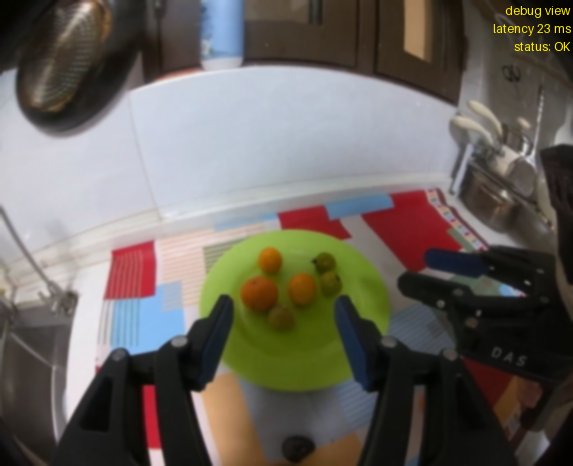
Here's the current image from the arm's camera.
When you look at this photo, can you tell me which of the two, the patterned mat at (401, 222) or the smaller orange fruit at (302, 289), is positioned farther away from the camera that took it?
the patterned mat
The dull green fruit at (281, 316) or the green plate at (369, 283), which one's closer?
the dull green fruit
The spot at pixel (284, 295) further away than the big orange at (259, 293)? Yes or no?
yes
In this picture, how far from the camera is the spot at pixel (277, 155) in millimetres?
312 mm
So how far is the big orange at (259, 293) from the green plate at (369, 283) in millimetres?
136 mm
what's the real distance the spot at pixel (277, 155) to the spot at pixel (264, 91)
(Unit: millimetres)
100 mm
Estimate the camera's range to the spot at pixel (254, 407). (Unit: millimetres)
166 mm
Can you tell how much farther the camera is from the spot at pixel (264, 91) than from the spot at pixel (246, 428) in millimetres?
92 mm
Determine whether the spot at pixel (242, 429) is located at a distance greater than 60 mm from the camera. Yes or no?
yes
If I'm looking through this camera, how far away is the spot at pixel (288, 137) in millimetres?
297 mm
